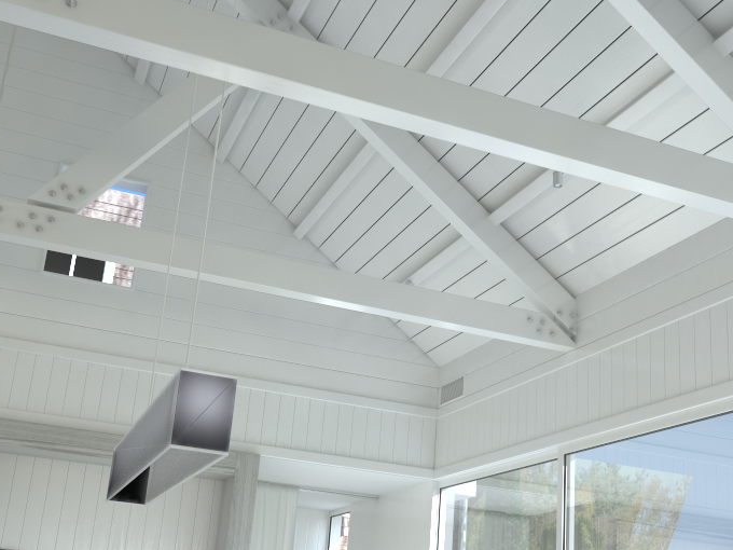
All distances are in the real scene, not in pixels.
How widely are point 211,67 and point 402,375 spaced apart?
210 inches

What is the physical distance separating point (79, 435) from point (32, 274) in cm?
139

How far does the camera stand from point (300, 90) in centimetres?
384

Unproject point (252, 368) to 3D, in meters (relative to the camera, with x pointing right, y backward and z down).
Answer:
(-0.99, -8.20, 0.81)

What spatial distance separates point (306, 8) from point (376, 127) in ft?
3.04

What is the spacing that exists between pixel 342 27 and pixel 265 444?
3.52 metres

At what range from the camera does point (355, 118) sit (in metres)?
6.66

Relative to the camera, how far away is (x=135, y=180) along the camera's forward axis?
8341mm

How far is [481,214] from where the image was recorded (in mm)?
6754

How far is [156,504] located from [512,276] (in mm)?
3577

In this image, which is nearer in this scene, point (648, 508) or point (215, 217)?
point (648, 508)

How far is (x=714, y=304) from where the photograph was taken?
541cm

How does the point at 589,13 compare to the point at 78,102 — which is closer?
the point at 589,13

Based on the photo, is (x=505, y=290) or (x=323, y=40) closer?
(x=323, y=40)

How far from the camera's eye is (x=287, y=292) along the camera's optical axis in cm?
608

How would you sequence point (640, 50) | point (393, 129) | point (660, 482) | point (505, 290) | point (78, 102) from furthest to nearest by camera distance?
1. point (78, 102)
2. point (505, 290)
3. point (393, 129)
4. point (660, 482)
5. point (640, 50)

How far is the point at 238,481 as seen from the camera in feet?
25.5

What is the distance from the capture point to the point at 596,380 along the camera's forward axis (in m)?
6.37

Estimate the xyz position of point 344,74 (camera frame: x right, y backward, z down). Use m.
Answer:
(-0.09, -3.89, -0.80)

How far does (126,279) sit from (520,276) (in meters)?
6.31

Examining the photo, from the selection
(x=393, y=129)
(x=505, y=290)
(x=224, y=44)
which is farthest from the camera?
(x=505, y=290)

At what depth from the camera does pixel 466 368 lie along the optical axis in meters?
8.30

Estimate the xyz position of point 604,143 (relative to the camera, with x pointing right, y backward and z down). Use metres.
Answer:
(1.06, -4.28, -0.58)
